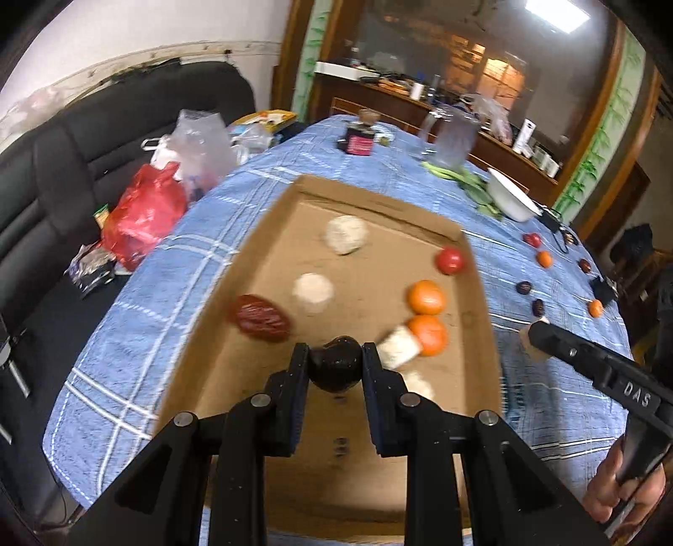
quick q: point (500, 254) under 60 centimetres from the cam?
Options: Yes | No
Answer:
Yes
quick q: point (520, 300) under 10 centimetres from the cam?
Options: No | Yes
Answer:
No
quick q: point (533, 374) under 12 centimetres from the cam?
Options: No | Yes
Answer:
No
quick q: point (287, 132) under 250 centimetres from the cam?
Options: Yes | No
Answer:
Yes
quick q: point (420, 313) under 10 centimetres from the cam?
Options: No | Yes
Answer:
No
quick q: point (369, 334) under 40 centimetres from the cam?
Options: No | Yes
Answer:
Yes
